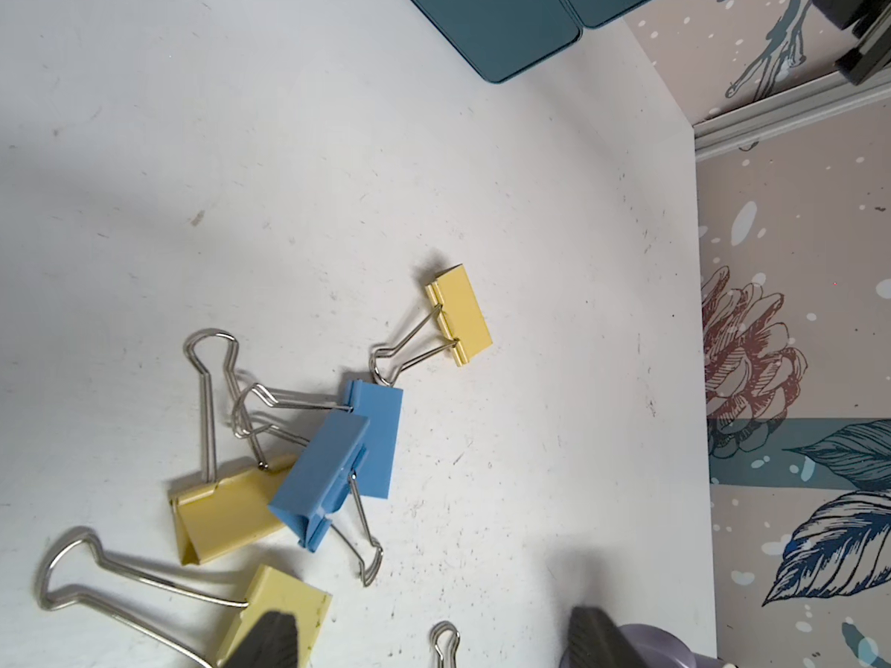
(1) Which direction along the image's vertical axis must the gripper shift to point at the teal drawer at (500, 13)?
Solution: up
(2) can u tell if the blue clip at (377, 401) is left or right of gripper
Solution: left
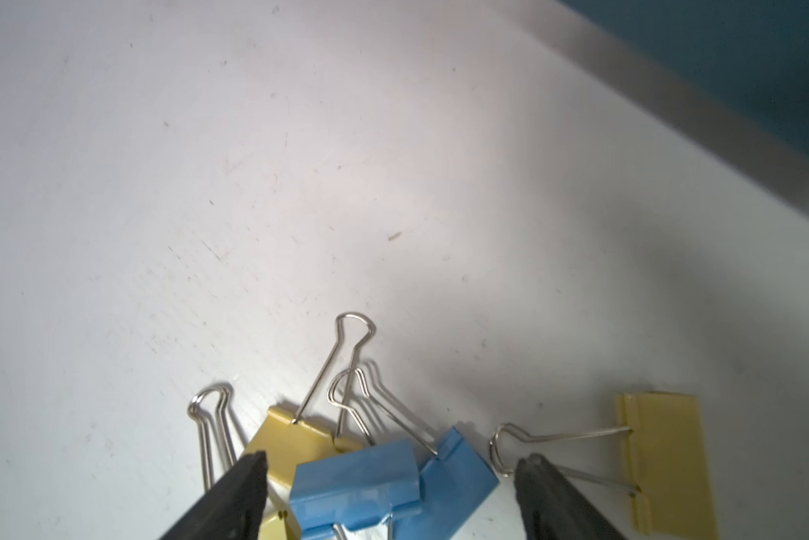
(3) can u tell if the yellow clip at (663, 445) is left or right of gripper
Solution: right
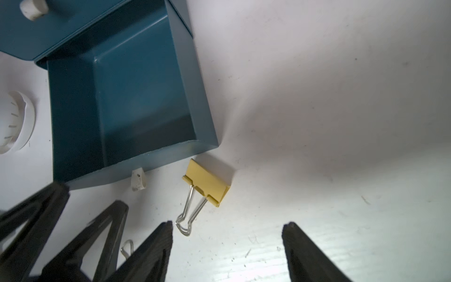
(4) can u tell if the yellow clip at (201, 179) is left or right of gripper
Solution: left
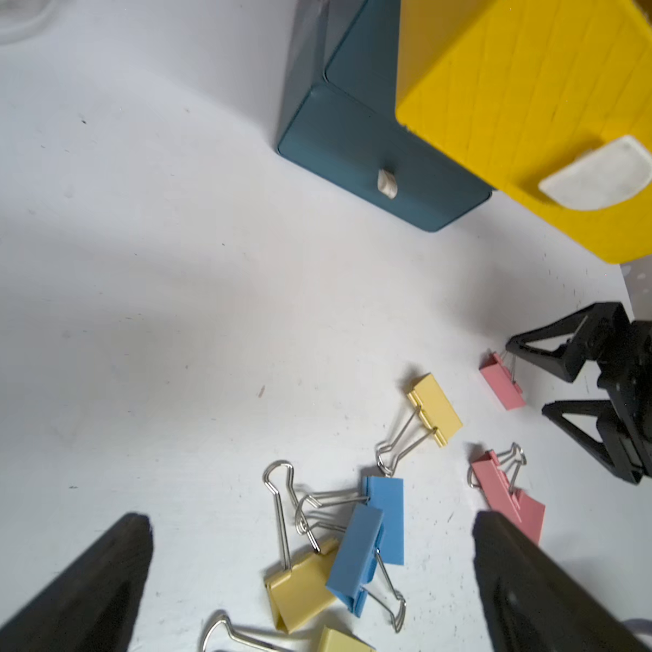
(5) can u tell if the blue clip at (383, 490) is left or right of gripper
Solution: right
